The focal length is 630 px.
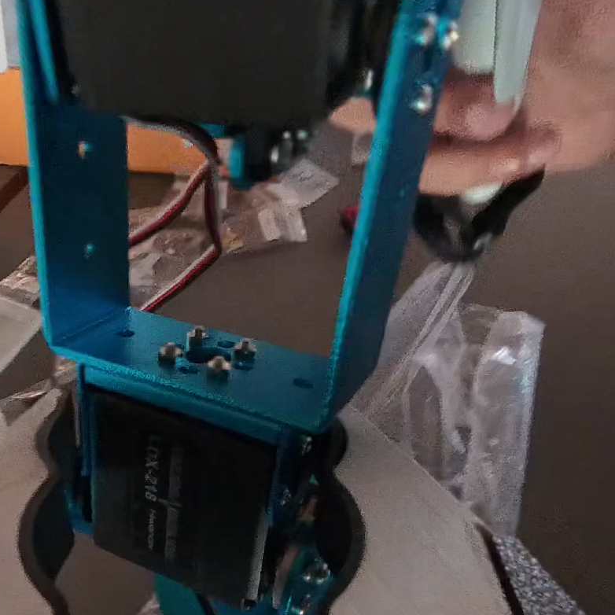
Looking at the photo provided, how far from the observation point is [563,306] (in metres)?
0.410

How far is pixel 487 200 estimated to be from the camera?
26.1cm

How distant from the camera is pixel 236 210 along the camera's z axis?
0.492 metres

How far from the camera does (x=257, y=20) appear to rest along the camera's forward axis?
0.087 meters

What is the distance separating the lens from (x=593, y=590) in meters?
0.294

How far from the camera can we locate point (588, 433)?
13.81 inches

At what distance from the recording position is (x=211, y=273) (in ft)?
1.489
